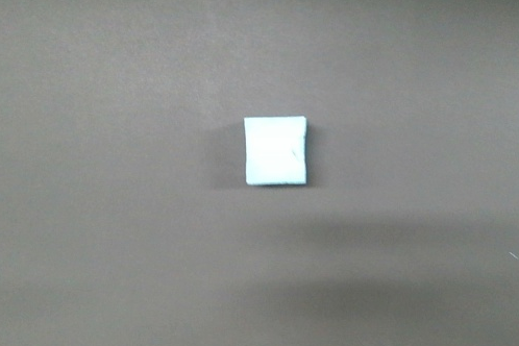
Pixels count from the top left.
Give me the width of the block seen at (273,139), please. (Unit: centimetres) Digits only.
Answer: 5.6
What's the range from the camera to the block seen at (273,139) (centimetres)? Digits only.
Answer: 38.2
